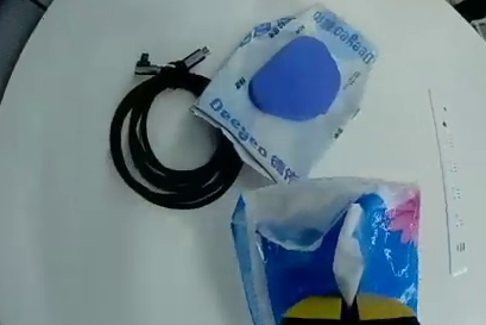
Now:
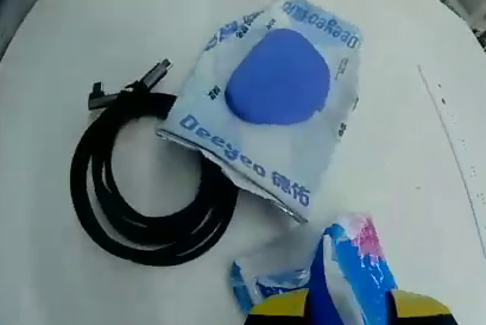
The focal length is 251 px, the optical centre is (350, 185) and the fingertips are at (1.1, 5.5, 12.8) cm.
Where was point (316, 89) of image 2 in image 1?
[324, 95]
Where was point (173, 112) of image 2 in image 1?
[205, 94]
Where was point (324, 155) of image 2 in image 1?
[318, 151]
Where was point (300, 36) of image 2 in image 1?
[322, 45]
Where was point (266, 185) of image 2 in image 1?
[265, 164]
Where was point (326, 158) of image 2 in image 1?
[319, 154]
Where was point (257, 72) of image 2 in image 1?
[279, 71]
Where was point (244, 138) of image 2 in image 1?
[256, 125]
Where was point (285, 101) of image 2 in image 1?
[296, 101]
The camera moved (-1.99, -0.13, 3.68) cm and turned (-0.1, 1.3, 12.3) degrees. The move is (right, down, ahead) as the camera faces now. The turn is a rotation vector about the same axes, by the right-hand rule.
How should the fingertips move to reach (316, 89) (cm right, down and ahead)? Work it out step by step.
Match in image 1: (324, 95)
Lens distortion: small
Corrected for the turn = (324, 95) rotated by (0.1, -1.3, -12.3) degrees = (300, 102)
Shift in x = 300 − 316 = -16 px
Pixels from centre = 300 − 350 = -50 px
Depth = (focal length × move right − pixels from centre × move ahead) ÷ shift = (251 × (-1.99) − (-50) × 3.68) ÷ (-16) = (-499.49 − (-184)) ÷ (-16) = -315.49 ÷ (-16) = 19.7 cm
Right of the camera ≈ -2.8 cm
Down from the camera ≈ -8.0 cm
From the fingertips = (right, down, depth) − fingertips = (-2.8, -8.0, 19.7) − (1.1, 5.5, 12.8) = (-3.9, -13.5, 6.9) cm
Between the fingers? no
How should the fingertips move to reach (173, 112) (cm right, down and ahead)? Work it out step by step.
Match in image 1: (205, 94)
Lens distortion: too large to triangulate
Depth by eye ≈ 10.9 cm
Right of the camera ≈ -9.8 cm
Down from the camera ≈ -4.0 cm
From the fingertips = (right, down, depth) − fingertips = (-9.8, -4.0, 10.9) − (1.1, 5.5, 12.8) = (-10.9, -9.5, -1.9) cm
Between the fingers? no
